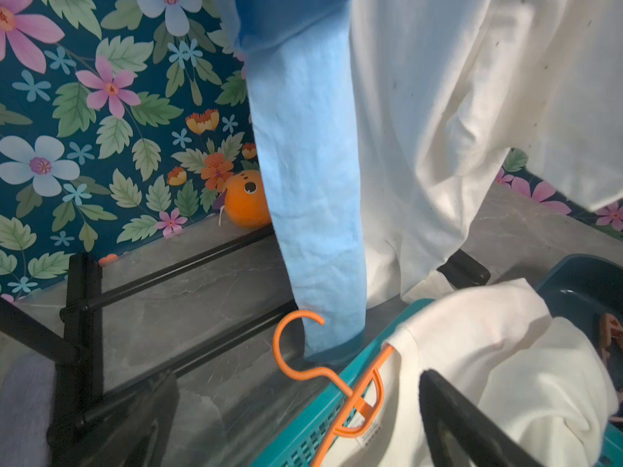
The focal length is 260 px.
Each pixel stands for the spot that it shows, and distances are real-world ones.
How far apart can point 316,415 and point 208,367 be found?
19.7 centimetres

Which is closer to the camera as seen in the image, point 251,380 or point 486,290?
point 486,290

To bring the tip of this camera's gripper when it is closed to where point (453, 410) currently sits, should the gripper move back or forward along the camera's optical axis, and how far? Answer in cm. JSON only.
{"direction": "back", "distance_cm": 2.5}

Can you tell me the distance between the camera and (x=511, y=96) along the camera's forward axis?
195 mm

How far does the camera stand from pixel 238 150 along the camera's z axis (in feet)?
1.756

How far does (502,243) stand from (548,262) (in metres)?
0.072

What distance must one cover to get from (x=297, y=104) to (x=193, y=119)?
0.403 m

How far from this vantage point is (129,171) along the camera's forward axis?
436mm

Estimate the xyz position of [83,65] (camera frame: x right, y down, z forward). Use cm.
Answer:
(-30.1, -20.9, 33.4)

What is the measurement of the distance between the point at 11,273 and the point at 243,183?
40.1 centimetres

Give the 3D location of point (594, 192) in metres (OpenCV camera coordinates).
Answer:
(0.167, -0.023, 0.161)

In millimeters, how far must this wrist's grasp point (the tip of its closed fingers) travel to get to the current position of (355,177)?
115

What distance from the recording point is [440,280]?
444mm

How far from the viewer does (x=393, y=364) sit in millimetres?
250

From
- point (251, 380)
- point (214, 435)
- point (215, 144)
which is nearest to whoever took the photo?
point (214, 435)

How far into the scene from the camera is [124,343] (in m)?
0.369

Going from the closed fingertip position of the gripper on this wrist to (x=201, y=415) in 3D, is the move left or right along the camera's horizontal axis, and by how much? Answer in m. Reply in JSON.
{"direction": "left", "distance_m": 0.131}

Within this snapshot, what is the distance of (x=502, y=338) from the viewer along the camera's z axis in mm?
259

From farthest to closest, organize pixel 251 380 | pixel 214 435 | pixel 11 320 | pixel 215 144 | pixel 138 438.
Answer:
pixel 215 144 > pixel 251 380 > pixel 214 435 > pixel 11 320 > pixel 138 438

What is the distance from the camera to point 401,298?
0.425 metres

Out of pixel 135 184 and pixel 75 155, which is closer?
pixel 75 155

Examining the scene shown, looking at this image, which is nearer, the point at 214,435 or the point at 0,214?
the point at 214,435

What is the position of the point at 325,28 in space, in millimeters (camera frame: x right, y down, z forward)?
(6, -79, 108)

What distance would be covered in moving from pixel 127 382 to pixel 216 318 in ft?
0.430

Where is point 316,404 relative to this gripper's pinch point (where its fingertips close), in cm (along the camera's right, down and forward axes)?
(0.7, 8.9, 13.2)

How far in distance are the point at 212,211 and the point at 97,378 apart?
33.5cm

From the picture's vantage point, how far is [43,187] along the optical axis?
0.378 m
